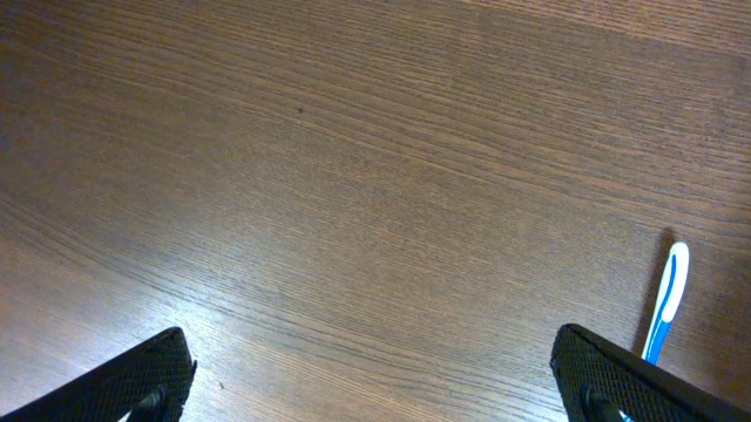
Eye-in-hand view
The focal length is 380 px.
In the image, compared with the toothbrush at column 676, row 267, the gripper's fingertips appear lower.
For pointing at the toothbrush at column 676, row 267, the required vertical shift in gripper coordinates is down.
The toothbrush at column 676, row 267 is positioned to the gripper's right.
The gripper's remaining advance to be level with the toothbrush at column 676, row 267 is 12.2 cm.
